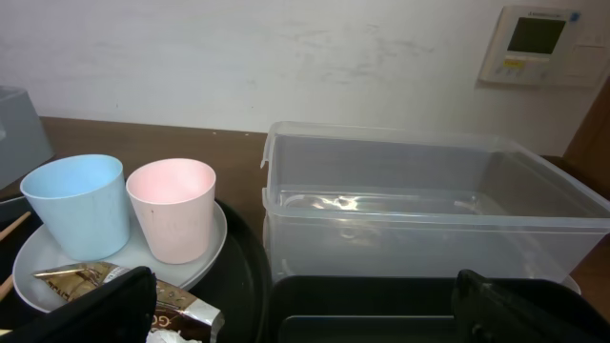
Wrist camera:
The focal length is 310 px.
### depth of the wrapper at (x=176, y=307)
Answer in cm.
20.9 centimeters or so.

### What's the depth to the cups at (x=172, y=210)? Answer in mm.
Close to 246 millimeters.

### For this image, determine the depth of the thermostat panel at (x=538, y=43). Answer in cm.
Somewhere near 53.1 centimeters.

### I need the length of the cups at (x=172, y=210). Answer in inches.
close to 3.9 inches

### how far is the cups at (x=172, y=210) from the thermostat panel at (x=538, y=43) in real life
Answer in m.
0.640 meters or so.

